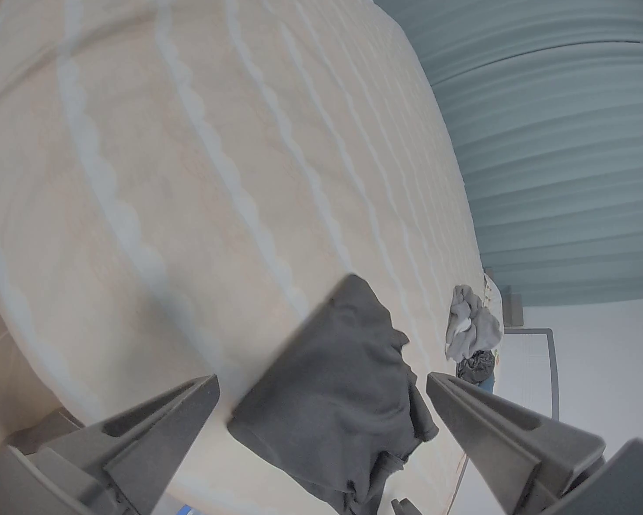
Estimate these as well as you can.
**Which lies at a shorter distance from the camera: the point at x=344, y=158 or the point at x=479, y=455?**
The point at x=479, y=455.

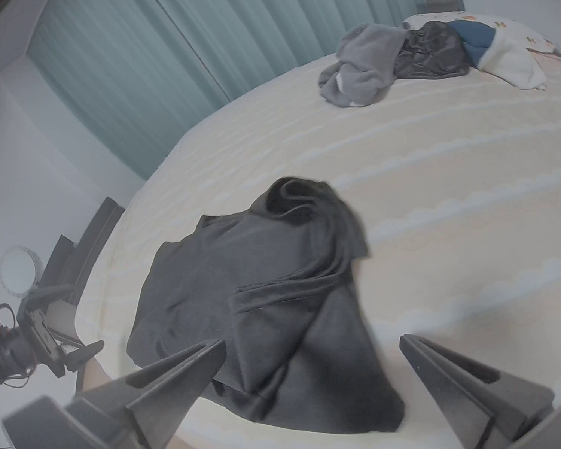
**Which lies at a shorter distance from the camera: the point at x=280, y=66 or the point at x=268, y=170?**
The point at x=268, y=170.

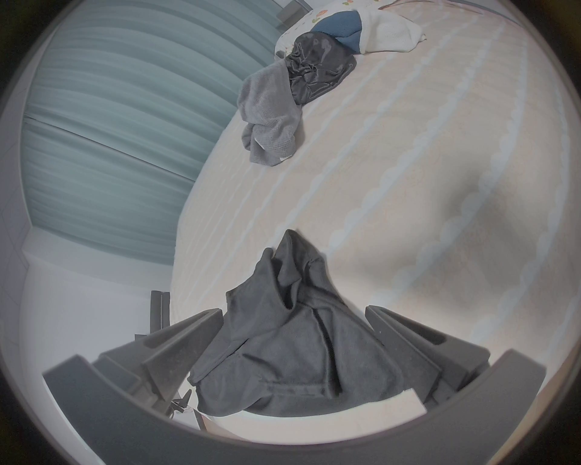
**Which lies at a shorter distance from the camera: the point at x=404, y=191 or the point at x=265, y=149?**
The point at x=404, y=191.

